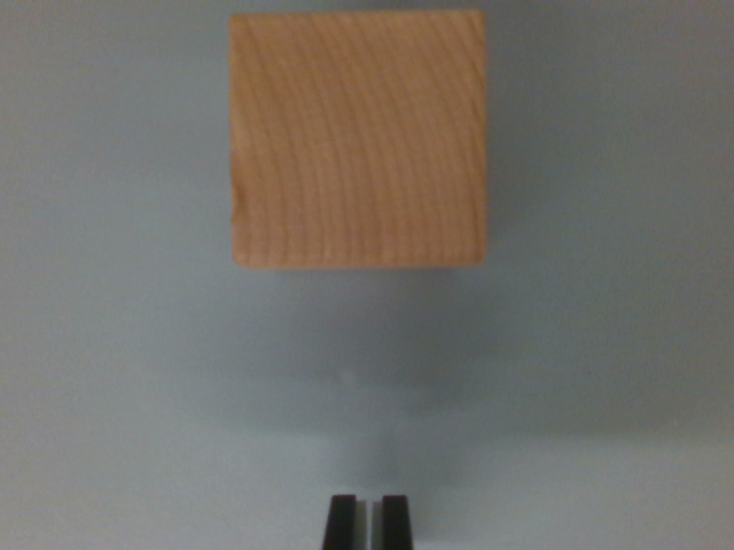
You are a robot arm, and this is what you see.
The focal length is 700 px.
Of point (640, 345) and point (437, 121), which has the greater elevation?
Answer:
point (437, 121)
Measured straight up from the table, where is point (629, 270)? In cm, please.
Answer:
0.0
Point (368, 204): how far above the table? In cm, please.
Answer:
4.3
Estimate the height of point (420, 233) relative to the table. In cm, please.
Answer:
4.3
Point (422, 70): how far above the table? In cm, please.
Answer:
4.4
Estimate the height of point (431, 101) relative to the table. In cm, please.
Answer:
4.4
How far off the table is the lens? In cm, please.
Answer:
16.4
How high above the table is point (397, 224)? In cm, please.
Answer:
4.3
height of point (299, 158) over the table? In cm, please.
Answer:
4.3
